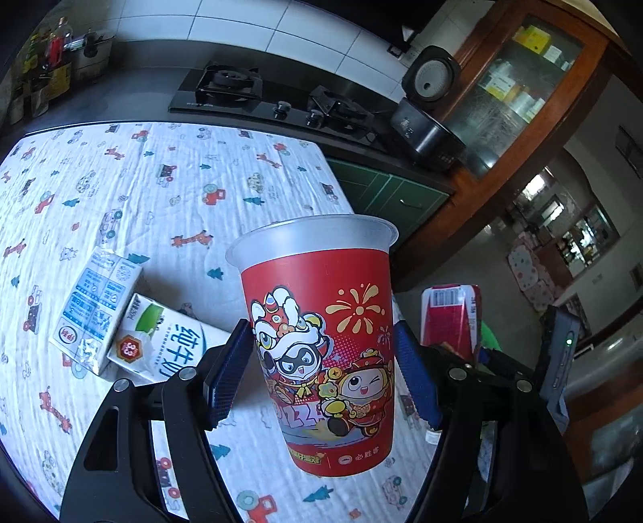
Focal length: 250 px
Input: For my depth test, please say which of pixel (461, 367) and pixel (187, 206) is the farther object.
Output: pixel (187, 206)
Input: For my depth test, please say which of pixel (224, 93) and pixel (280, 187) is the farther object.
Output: pixel (224, 93)
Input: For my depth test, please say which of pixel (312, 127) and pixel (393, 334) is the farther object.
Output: pixel (312, 127)
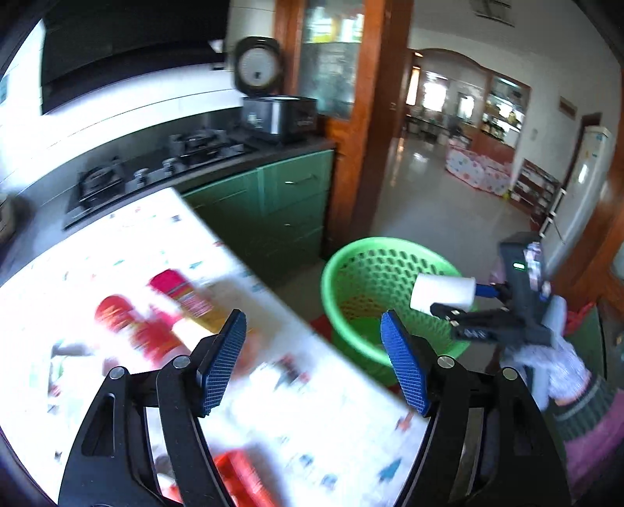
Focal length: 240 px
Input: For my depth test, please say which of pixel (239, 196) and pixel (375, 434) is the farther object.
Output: pixel (239, 196)
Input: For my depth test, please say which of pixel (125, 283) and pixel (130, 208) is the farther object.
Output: pixel (130, 208)
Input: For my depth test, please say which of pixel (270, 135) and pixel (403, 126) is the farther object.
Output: pixel (403, 126)
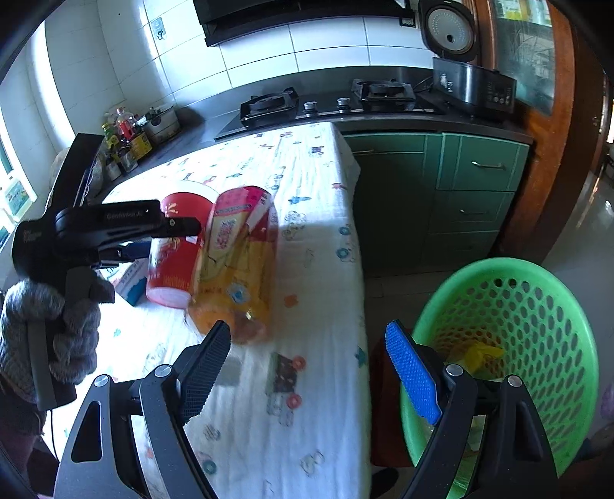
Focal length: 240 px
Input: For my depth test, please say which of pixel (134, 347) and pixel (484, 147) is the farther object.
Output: pixel (484, 147)
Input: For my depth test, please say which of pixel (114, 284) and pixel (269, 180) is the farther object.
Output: pixel (269, 180)
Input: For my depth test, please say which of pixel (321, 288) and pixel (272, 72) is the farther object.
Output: pixel (272, 72)
